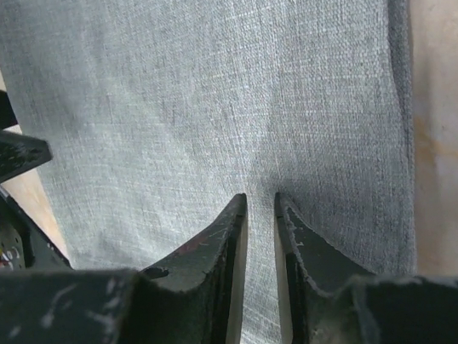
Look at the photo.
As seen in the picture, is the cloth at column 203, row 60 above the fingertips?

Yes

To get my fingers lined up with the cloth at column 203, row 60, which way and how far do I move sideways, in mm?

Left by 24 millimetres

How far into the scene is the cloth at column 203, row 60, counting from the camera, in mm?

153 millimetres

